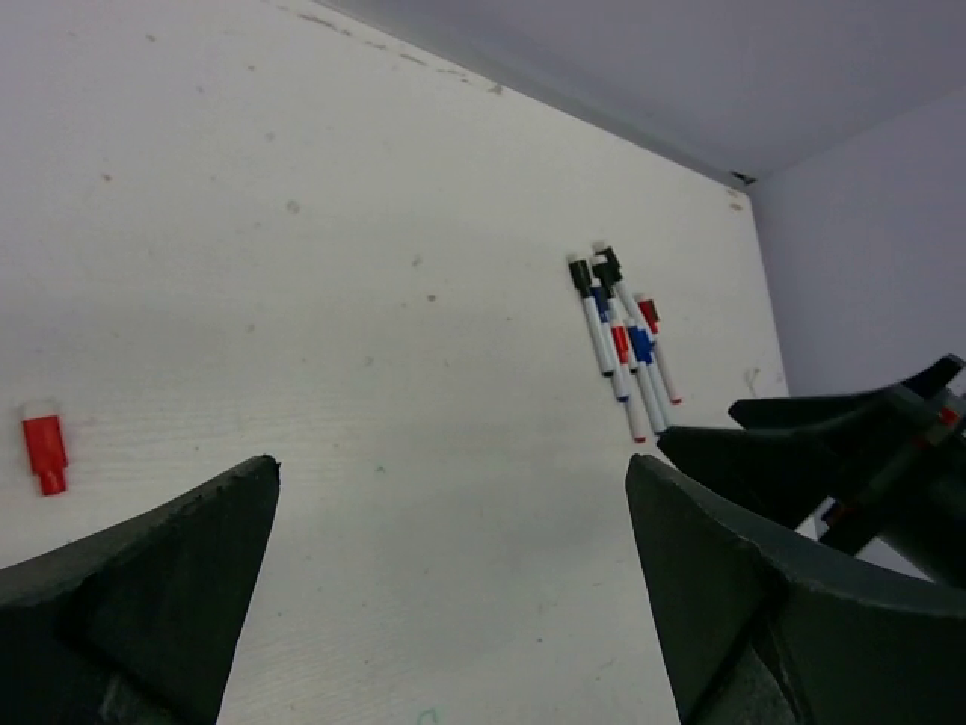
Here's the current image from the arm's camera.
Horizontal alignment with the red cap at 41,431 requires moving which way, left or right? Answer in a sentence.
The red cap at 41,431 lies to the gripper's left.
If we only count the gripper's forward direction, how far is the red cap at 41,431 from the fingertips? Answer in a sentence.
Measured along the approach axis, the fingertips are short of the red cap at 41,431 by 0.070 metres.
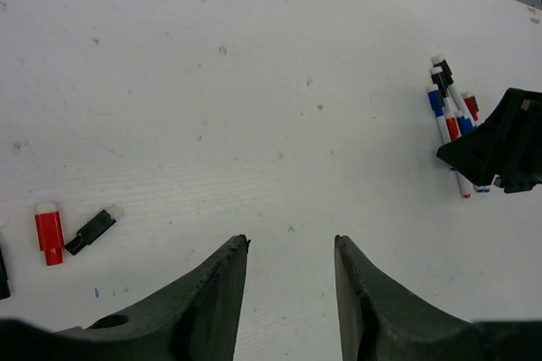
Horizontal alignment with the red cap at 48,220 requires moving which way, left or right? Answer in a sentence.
The red cap at 48,220 lies to the gripper's left.
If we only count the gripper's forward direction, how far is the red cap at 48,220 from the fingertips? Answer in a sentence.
Measured along the approach axis, the fingertips are short of the red cap at 48,220 by 0.059 metres.
